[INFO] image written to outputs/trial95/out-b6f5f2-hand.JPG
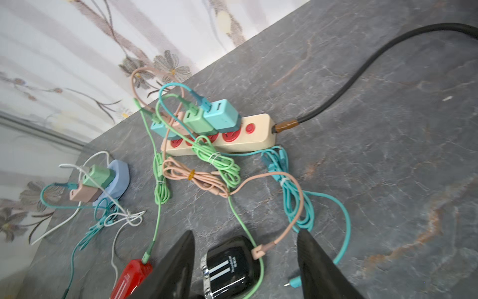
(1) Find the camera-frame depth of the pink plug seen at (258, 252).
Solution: 193mm
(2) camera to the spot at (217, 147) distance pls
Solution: 284mm
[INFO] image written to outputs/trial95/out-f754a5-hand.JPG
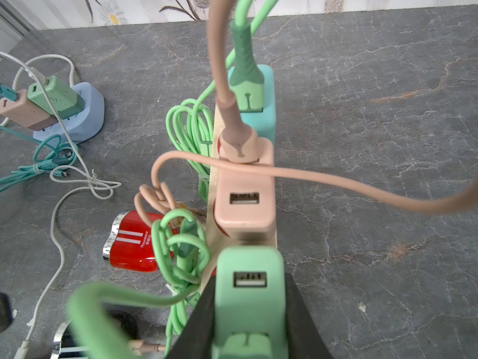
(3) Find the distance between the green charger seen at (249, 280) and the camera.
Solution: 75mm
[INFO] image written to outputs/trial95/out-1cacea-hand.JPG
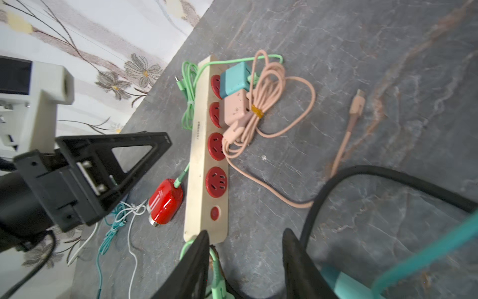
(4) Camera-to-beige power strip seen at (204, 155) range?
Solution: 207mm
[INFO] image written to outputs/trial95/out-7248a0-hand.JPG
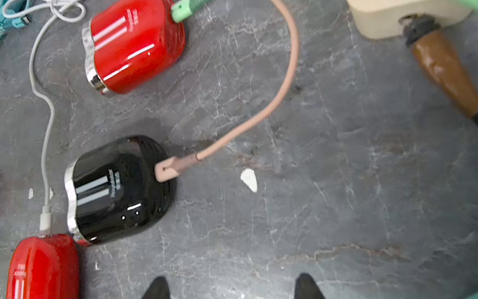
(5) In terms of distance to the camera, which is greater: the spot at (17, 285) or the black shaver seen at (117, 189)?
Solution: The spot at (17, 285)
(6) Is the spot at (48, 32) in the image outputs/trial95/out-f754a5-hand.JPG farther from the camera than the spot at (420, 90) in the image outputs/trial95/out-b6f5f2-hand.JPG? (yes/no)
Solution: Yes
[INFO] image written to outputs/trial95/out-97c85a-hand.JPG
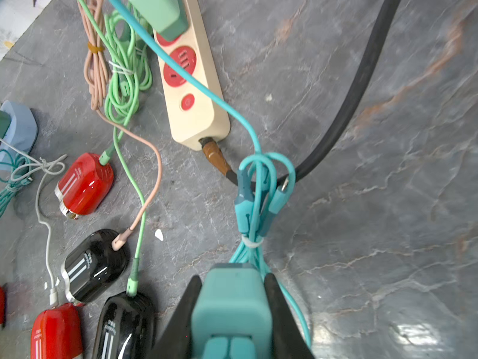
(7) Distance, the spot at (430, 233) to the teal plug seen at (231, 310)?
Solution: 130mm
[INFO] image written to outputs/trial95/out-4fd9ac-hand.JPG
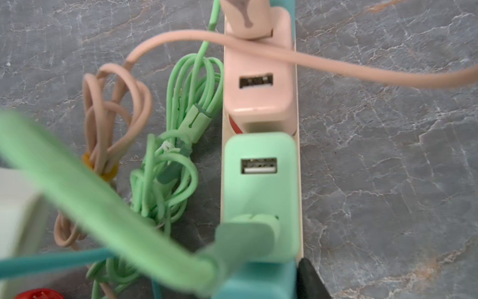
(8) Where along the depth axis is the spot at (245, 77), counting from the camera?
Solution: 84mm
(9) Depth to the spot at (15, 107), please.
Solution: 205mm
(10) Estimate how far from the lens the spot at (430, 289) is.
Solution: 114mm
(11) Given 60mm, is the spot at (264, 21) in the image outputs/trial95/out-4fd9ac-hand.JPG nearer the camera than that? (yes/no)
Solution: No
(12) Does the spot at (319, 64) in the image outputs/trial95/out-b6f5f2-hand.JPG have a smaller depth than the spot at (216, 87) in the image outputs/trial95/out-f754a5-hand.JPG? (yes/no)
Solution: No
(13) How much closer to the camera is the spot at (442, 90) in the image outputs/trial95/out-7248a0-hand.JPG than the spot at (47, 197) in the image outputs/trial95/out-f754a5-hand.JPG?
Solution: 174mm
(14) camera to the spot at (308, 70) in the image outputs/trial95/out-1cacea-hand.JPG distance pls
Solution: 196mm
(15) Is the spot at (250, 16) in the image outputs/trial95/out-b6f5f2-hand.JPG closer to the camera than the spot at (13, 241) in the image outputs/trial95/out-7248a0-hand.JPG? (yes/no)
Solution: No
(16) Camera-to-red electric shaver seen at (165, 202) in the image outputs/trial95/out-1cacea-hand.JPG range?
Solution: 274mm
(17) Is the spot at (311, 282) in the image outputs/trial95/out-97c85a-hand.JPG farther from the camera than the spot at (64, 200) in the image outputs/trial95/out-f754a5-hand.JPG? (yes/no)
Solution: No
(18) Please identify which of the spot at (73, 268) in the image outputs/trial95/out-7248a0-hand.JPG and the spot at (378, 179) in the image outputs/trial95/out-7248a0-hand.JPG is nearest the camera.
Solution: The spot at (378, 179) in the image outputs/trial95/out-7248a0-hand.JPG
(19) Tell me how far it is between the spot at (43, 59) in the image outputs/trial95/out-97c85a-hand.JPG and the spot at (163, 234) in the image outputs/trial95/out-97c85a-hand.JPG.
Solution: 429mm
